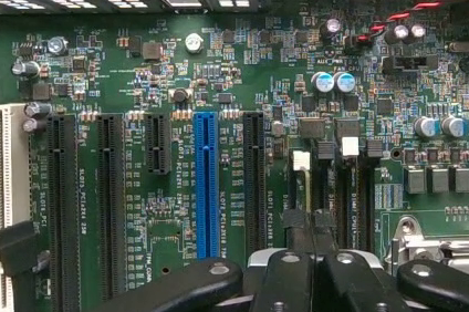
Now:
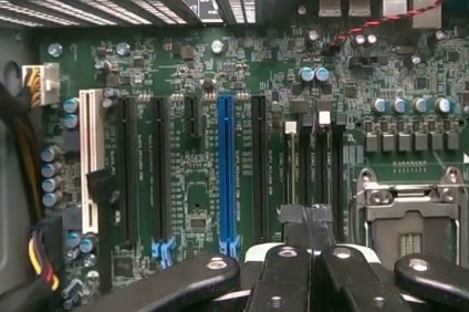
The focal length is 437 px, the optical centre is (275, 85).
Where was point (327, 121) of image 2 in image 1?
[355, 151]
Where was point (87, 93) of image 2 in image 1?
[0, 110]
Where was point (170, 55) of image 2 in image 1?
[127, 55]
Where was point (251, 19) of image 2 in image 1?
[242, 0]
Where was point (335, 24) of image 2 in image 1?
[364, 11]
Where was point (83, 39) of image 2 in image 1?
[0, 31]
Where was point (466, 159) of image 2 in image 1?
out of view
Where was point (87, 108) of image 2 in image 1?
[0, 133]
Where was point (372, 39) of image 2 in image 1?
[418, 31]
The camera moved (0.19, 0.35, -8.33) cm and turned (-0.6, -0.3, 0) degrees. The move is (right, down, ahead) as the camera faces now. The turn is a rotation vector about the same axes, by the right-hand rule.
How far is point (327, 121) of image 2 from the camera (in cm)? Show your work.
In image 1: (355, 151)
Lens distortion: small
With the camera's turn undone = (355, 151) rotated by (0.6, 0.3, 0) degrees = (357, 146)
Parallax in x = 357 - 327 = 30 px
Pixels from centre = 357 - 275 = 82 px
Depth = (focal length · move right - pixels from centre · move ahead) / parallax = (437 · 0.19 - 82 · (-8.33)) / 30 = (83.03 - (-683.06)) / 30 = 766.09 / 30 = 25.5 cm
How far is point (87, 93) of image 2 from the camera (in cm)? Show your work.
In image 1: (0, 110)
Lens distortion: small
With the camera's turn undone = (0, 110) rotated by (0.6, 0.3, 0) degrees = (3, 105)
Parallax in x = 3 - 87 = -84 px
Pixels from centre = 3 - 275 = -272 px
Depth = (focal length · move right - pixels from centre · move ahead) / parallax = (437 · 0.19 - (-272) · (-8.33)) / (-84) = (83.03 - 2265.76) / (-84) = -2182.73 / (-84) = 26.0 cm
